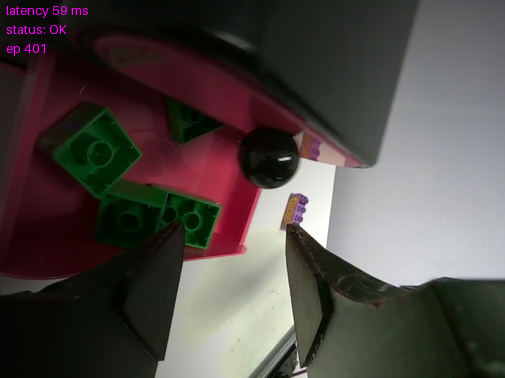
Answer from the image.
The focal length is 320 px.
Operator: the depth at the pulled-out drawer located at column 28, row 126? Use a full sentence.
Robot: From the viewpoint of this photo, the pulled-out drawer located at column 28, row 126 is 10.9 cm away.
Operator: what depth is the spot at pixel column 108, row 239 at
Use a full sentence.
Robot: Looking through the camera, the spot at pixel column 108, row 239 is about 17.2 cm away.
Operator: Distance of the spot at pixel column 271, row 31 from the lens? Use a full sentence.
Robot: The spot at pixel column 271, row 31 lies at roughly 7.9 cm from the camera.
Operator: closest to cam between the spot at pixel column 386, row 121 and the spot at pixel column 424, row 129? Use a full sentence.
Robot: Of the spot at pixel column 386, row 121 and the spot at pixel column 424, row 129, the one in front from the camera's view is the spot at pixel column 386, row 121.
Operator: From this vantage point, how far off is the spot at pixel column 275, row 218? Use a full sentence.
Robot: The distance from the camera to the spot at pixel column 275, row 218 comes out to 50.4 cm.
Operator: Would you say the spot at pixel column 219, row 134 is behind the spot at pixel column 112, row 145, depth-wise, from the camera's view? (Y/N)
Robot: Y
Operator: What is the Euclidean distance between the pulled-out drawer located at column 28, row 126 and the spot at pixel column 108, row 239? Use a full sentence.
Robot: A string stretched from the pulled-out drawer located at column 28, row 126 to the spot at pixel column 108, row 239 would measure 8.0 cm.
